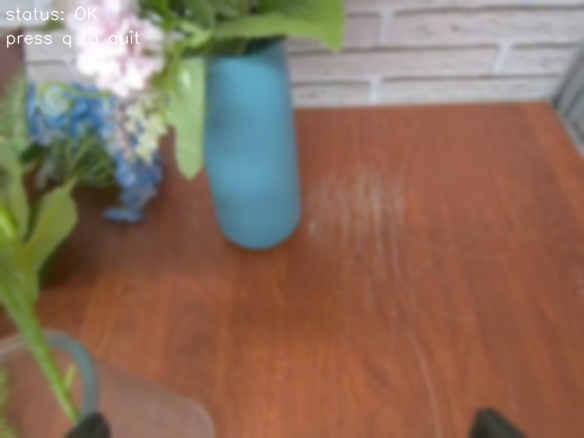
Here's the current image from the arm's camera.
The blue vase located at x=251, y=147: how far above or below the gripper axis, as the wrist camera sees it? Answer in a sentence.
The blue vase located at x=251, y=147 is 0.4 centimeters up.
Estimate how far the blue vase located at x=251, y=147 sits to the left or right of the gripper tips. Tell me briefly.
Maybe 2.7 centimeters to the left.
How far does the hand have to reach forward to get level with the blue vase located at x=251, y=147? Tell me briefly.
Around 23.1 centimeters to go.
